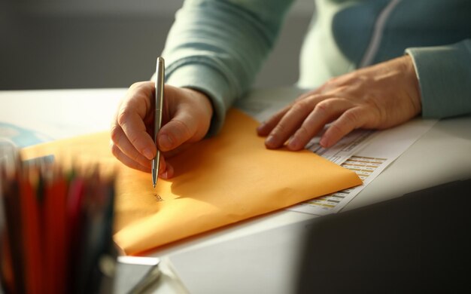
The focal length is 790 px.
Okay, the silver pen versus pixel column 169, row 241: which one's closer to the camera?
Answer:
pixel column 169, row 241
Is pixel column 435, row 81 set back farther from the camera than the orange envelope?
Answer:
yes
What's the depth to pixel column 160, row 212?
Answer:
75.7 centimetres
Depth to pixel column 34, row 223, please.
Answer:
53.3 centimetres
